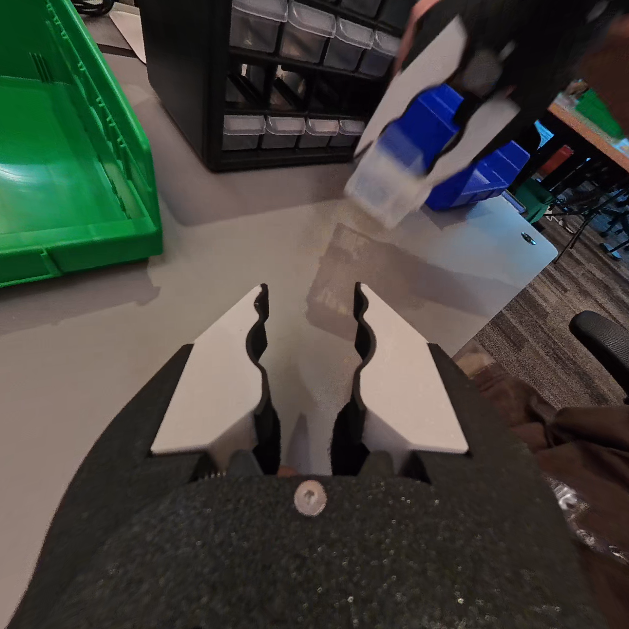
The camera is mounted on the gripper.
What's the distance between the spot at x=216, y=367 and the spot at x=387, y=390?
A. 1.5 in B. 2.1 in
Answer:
B
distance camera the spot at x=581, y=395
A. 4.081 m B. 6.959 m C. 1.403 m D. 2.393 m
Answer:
C
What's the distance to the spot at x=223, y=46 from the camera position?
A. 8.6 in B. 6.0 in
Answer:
A
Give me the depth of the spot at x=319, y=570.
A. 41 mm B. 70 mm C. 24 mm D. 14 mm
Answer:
A
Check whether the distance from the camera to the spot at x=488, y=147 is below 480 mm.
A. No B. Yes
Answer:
B
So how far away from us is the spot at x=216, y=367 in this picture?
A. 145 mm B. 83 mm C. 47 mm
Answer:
B
